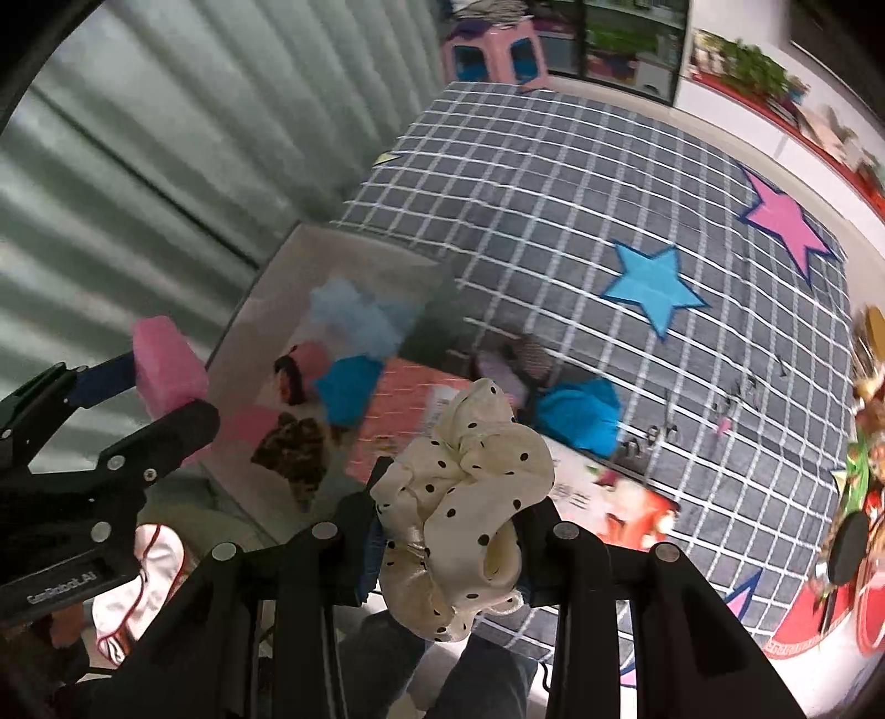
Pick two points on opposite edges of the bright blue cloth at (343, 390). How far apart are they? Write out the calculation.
Actual size ~ 7.0 cm
Opposite edges: (330, 424), (357, 355)
Apparent size = sqrt((357 - 330)**2 + (424 - 355)**2) = 74 px
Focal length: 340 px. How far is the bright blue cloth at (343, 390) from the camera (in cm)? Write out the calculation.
Distance from the camera = focal length * actual size / apparent size = 340 * 7.0 / 74 = 32.2 cm
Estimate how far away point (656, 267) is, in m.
0.322
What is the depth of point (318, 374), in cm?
35.1
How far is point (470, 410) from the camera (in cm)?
10.8
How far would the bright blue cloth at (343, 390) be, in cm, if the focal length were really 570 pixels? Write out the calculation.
Distance from the camera = focal length * actual size / apparent size = 570 * 7.0 / 74 = 53.9 cm
